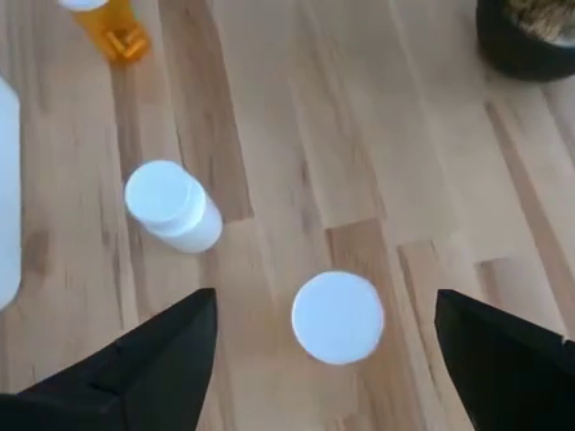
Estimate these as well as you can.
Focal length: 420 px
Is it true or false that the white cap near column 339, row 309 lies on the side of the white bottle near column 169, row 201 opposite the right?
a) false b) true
a
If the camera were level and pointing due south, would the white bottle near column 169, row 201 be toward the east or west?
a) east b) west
a
